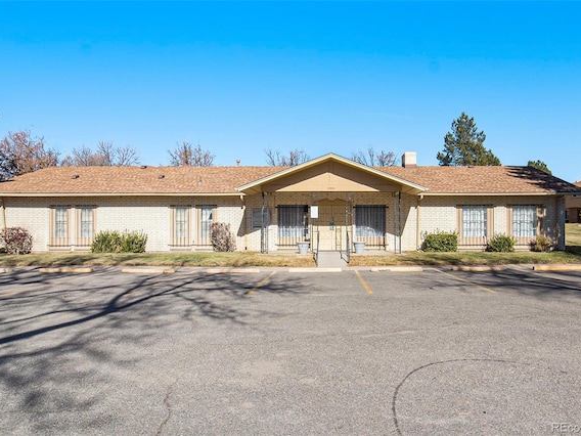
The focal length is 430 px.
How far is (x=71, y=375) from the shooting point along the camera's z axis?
489cm

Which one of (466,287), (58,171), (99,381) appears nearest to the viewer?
(99,381)

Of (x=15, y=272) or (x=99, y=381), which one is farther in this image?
(x=15, y=272)

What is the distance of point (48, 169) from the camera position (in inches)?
956

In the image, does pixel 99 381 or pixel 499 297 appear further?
pixel 499 297

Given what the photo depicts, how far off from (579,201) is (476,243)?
40.8 metres

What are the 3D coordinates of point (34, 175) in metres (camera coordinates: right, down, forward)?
(-13.66, -2.26, 23.08)

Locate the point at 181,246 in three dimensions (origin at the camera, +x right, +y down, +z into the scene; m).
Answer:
(-5.15, 1.33, 20.45)

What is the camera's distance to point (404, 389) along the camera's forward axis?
4.42 m

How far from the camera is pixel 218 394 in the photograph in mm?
4344

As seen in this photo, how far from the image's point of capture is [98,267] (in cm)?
1584

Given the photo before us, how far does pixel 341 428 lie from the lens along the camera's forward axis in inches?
143

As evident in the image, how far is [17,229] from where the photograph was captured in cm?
2022

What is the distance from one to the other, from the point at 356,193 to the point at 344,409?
16.9 metres

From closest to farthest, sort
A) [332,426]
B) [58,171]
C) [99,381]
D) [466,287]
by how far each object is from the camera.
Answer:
[332,426] < [99,381] < [466,287] < [58,171]

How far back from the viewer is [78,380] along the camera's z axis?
4.74 meters

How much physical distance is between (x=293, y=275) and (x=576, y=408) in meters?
9.97

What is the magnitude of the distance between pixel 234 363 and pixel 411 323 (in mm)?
3219

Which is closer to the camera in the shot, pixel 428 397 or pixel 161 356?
pixel 428 397

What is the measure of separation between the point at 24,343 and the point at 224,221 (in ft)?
47.5

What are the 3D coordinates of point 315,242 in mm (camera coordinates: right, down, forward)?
(1187, 1139, 20484)

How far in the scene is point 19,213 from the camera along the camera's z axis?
20.7 meters

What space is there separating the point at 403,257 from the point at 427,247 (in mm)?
3173
